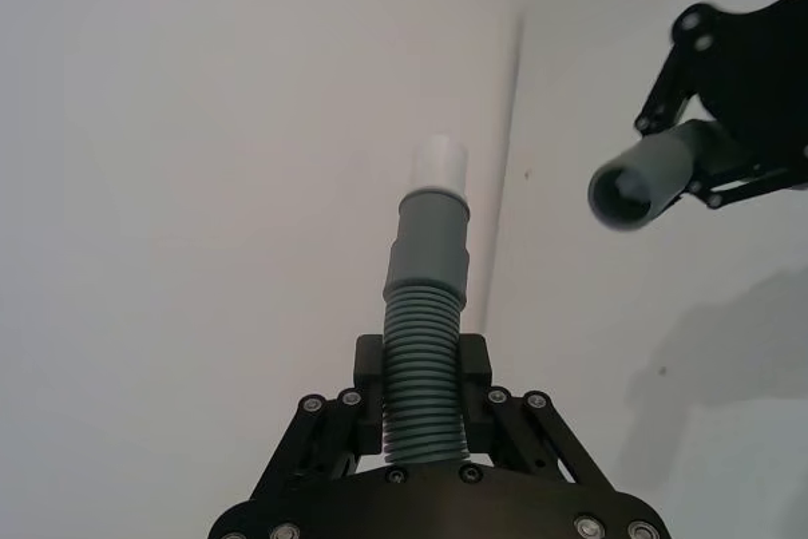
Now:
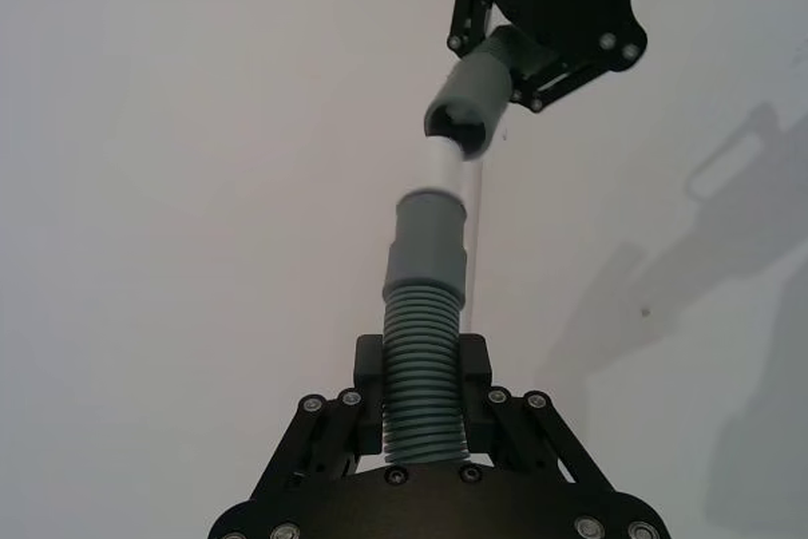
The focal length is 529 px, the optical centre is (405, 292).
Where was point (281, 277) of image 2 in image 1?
[296, 282]
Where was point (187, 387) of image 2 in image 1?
[189, 385]
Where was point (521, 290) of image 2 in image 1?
[536, 326]
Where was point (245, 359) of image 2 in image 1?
[251, 362]
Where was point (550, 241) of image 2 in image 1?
[571, 281]
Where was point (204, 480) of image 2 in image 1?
[195, 484]
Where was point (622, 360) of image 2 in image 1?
[638, 415]
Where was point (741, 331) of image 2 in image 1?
[766, 405]
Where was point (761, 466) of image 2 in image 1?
out of view
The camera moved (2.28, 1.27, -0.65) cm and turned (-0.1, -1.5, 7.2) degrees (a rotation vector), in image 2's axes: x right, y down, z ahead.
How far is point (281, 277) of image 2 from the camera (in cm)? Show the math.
Match in image 1: (296, 282)
Lens distortion: small
Corrected for the turn = (296, 282) rotated by (0.1, 1.5, -7.2) degrees = (310, 294)
Parallax in x = 310 - 281 = 29 px
Pixels from centre = 310 - 405 = -95 px
Depth = (focal length × move right - pixels from centre × move ahead) / parallax = (529 × 2.28 - (-95) × (-0.65)) / 29 = (1206.12 - 61.75) / 29 = 1144.37 / 29 = 39.5 cm
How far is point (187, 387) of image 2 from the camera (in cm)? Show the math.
Match in image 1: (189, 385)
Lens distortion: small
Corrected for the turn = (189, 385) rotated by (0.1, 1.5, -7.2) degrees = (218, 408)
Parallax in x = 218 - 187 = 31 px
Pixels from centre = 218 - 405 = -187 px
Depth = (focal length × move right - pixels from centre × move ahead) / parallax = (529 × 2.28 - (-187) × (-0.65)) / 31 = (1206.12 - 121.55) / 31 = 1084.57 / 31 = 35.0 cm
